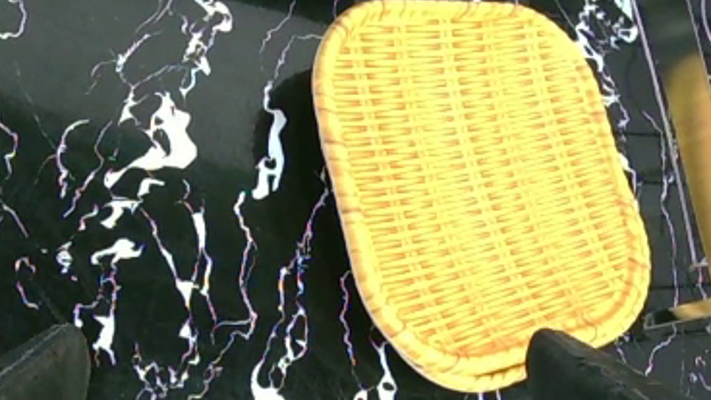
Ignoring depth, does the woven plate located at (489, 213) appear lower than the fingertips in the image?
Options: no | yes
no
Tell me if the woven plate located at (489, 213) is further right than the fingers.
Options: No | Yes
Yes
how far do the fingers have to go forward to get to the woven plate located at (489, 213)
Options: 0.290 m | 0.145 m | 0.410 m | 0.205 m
0.205 m
